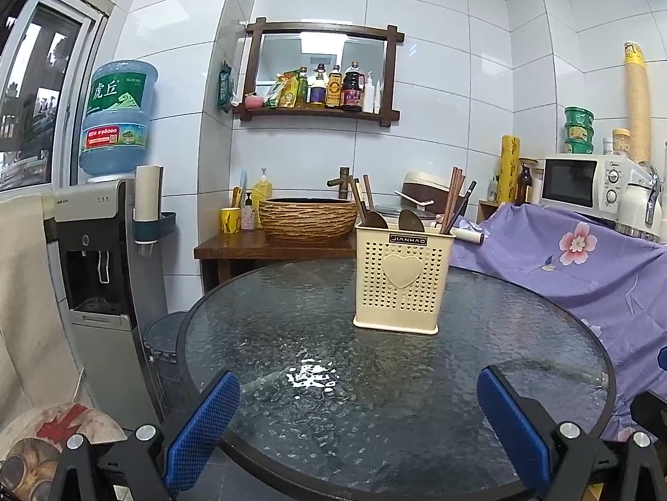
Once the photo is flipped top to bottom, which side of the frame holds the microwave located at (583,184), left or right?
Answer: right
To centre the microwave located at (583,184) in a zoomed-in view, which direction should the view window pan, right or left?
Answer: right
